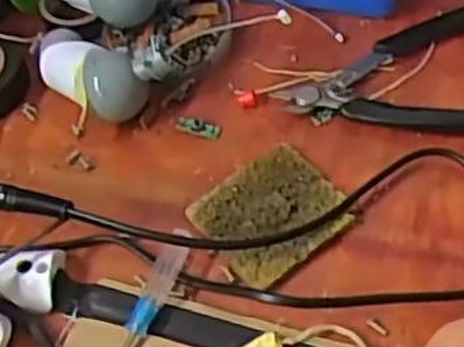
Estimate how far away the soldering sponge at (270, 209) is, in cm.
41.5
